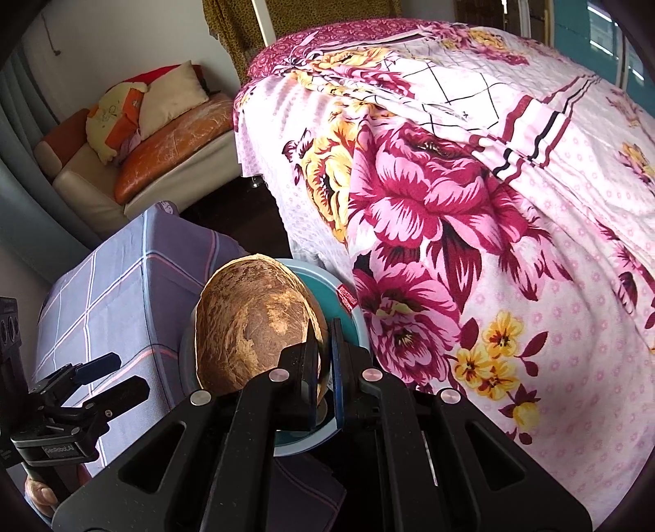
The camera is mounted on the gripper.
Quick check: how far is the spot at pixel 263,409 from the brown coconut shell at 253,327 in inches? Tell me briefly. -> Around 4.1 in, point to point.
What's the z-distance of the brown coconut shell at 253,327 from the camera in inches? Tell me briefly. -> I'd say 6.3 in.
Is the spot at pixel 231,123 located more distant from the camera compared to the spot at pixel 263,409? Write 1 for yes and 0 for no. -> 1
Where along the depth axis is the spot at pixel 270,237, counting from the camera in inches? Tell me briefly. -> 40.3 in or so.
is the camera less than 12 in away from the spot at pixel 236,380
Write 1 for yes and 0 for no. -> 1
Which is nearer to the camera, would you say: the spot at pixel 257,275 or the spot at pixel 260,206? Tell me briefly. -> The spot at pixel 257,275 is the nearer one.
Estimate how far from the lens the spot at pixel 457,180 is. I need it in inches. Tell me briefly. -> Depth: 5.9 in.
